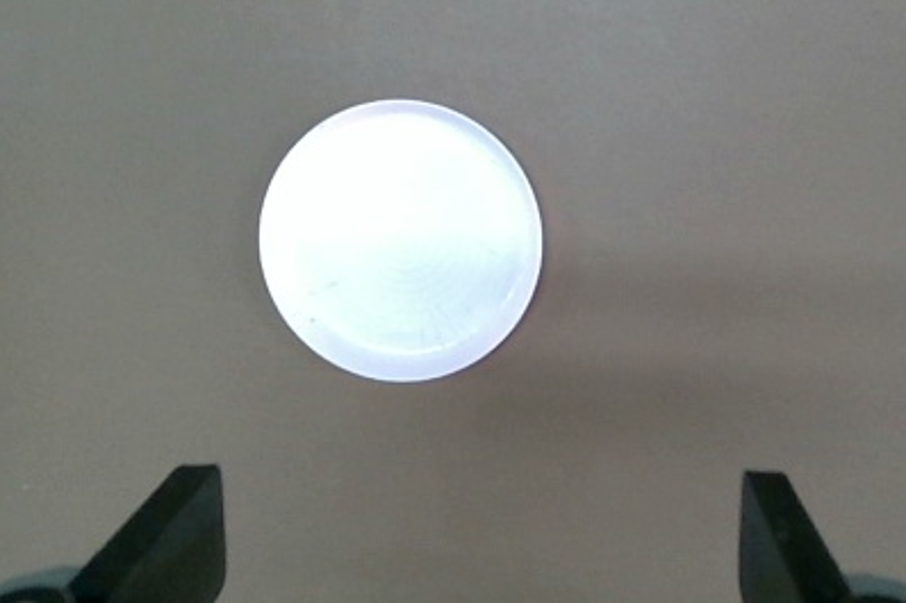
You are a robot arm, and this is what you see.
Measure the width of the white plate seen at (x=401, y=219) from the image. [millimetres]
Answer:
185 mm.
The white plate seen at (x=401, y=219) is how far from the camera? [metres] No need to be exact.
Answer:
0.58 m.
